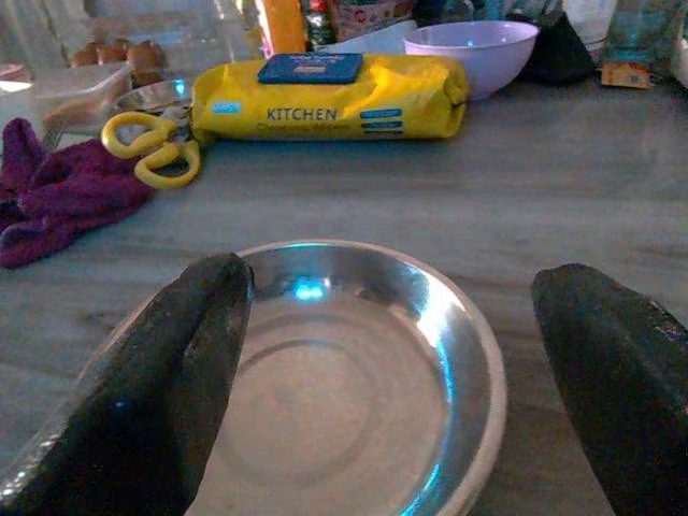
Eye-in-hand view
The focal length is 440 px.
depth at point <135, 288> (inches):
10.5
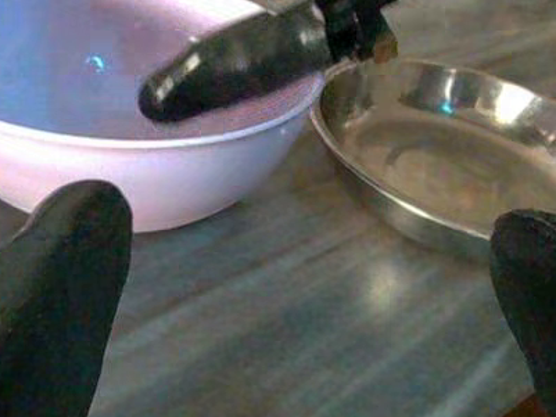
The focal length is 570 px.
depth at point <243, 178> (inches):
7.3
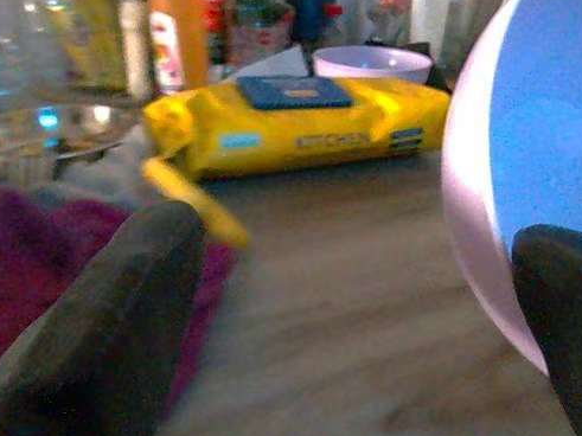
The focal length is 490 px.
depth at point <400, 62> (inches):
24.1
